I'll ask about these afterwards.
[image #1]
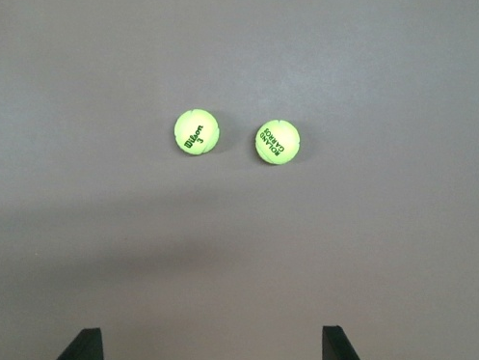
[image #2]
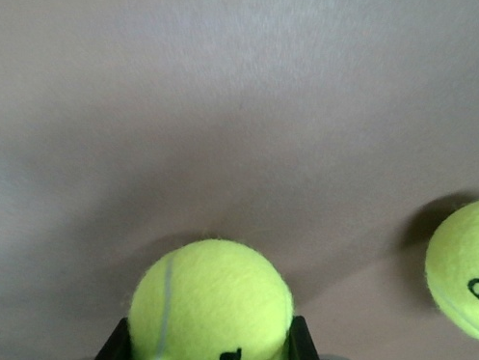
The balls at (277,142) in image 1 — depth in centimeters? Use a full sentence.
The balls at (277,142) in image 1 appears at a camera distance of 55.6 centimetres.
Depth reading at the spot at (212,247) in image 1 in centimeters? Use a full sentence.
The depth of the spot at (212,247) in image 1 is 64.0 centimetres.
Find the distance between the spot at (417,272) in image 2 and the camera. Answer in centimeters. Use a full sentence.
The camera is separated from the spot at (417,272) in image 2 by 19.8 centimetres.
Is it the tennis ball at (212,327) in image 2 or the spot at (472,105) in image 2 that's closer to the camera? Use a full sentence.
Of the tennis ball at (212,327) in image 2 and the spot at (472,105) in image 2, nearest the camera position is the tennis ball at (212,327) in image 2.
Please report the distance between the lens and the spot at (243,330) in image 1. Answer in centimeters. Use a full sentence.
Along the camera's viewing axis, the spot at (243,330) in image 1 is 66.0 centimetres out.
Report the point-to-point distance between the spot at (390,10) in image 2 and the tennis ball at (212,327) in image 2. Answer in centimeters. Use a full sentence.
Between the spot at (390,10) in image 2 and the tennis ball at (212,327) in image 2, the distance is 15.2 centimetres.
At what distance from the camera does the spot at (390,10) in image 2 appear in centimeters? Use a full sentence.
The spot at (390,10) in image 2 is at a depth of 16.7 centimetres.
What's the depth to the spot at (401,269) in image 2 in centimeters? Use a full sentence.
The depth of the spot at (401,269) in image 2 is 19.7 centimetres.
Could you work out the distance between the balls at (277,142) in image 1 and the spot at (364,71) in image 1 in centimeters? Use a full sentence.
Going straight from the balls at (277,142) in image 1 to the spot at (364,71) in image 1 covers 19.4 centimetres.
